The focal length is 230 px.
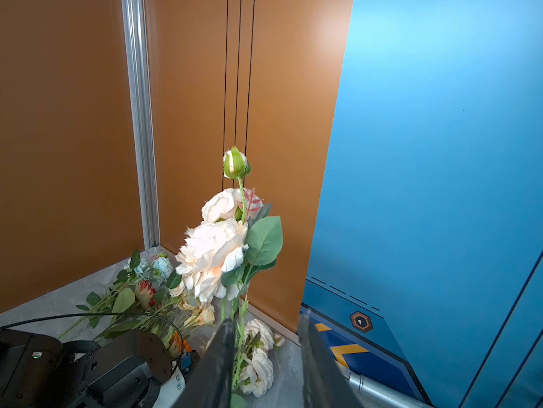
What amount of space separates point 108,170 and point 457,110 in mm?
856

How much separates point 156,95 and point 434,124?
71.3cm

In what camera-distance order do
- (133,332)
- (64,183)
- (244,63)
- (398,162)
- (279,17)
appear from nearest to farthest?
(133,332) → (398,162) → (279,17) → (244,63) → (64,183)

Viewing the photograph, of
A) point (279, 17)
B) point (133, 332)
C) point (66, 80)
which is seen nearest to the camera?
point (133, 332)

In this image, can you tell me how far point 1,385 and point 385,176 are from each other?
1.706 ft

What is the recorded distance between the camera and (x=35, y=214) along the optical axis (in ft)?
1.896

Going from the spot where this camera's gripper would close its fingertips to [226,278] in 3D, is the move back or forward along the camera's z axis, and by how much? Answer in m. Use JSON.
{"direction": "forward", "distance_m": 0.100}

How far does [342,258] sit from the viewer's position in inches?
19.41

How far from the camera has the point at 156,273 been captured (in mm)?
662

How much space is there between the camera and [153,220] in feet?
2.775

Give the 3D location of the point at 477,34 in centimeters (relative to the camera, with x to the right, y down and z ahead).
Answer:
(27.2, -20.8, 30.2)

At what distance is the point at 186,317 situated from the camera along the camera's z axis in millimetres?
581

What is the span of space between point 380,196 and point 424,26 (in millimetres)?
243

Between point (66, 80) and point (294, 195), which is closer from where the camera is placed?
point (294, 195)

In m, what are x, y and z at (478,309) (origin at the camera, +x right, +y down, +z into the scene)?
(0.339, 0.161, 0.384)

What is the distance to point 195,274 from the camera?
0.196 meters

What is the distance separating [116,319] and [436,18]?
31.81 inches

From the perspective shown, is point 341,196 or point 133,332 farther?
point 341,196

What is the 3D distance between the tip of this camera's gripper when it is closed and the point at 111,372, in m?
0.253

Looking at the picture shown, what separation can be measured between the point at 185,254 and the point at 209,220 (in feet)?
0.176

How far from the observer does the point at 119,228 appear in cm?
77.3

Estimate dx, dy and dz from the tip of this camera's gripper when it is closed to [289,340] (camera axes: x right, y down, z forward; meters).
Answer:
(0.044, 0.262, 0.468)

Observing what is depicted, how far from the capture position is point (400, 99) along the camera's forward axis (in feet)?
1.197

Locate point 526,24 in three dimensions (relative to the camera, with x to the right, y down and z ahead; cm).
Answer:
(31.0, -20.3, 27.9)

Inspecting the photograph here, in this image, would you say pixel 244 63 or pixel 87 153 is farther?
pixel 87 153

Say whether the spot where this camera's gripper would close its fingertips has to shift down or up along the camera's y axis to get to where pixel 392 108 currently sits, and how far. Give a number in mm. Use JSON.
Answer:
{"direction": "up", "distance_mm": 194}

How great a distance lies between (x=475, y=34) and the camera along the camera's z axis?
0.303 meters
